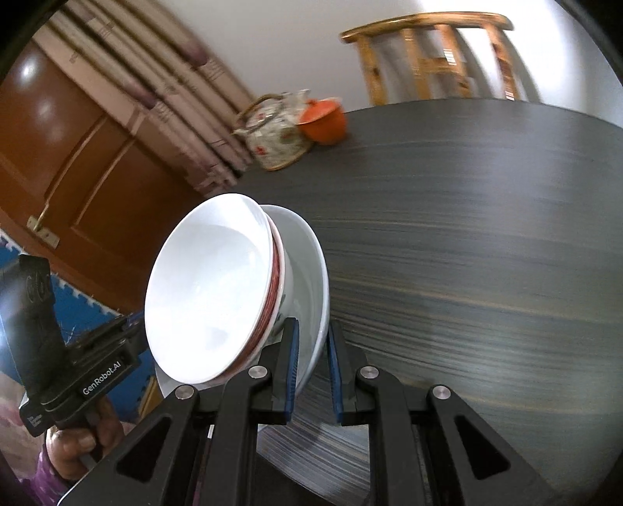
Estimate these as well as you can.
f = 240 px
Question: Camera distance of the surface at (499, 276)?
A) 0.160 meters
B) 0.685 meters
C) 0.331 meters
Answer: A)

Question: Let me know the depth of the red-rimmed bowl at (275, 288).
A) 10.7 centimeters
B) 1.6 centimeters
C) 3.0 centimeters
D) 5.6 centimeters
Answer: A)

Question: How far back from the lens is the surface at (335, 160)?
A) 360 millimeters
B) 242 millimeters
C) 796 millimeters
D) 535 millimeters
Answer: A)

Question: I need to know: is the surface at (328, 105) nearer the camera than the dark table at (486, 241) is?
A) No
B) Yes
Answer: A)

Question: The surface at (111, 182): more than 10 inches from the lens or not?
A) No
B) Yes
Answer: B)

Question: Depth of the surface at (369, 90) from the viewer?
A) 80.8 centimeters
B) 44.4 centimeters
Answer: B)

